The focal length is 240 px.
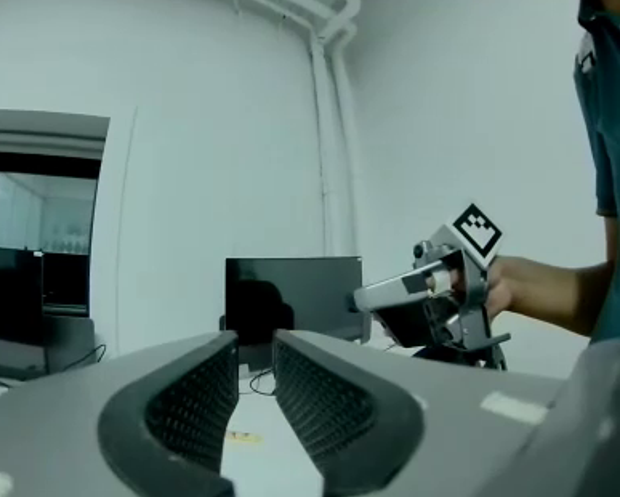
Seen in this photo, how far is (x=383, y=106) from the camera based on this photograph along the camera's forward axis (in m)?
1.363

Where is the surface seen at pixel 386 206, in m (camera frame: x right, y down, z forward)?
(0.444, -0.236, 1.377)

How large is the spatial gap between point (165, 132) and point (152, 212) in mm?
368

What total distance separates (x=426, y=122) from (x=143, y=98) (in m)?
1.436

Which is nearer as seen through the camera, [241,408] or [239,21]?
[241,408]

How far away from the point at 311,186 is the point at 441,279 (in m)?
1.117

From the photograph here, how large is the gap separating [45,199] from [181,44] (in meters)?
1.063

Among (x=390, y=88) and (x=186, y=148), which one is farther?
(x=390, y=88)

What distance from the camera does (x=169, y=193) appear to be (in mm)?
853

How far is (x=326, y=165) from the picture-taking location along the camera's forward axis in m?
1.336

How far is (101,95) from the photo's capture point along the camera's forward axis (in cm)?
65.8

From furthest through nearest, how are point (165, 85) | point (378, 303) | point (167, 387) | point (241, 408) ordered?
point (165, 85), point (241, 408), point (378, 303), point (167, 387)

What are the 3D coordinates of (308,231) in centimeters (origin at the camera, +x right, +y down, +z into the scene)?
(-0.7, -8.8, 127.5)

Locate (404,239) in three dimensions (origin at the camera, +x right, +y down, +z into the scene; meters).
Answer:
(0.513, -0.041, 1.312)

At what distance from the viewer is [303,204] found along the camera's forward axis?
126.9 cm

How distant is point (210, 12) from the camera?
0.979 metres

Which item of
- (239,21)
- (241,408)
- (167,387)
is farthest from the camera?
(239,21)

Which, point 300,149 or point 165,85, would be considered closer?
point 165,85

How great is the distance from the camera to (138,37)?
0.738 m

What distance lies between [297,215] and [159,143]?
2.443 feet

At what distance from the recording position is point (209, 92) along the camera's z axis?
0.969 meters

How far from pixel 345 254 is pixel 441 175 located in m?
0.644

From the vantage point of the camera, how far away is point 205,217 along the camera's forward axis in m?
0.947
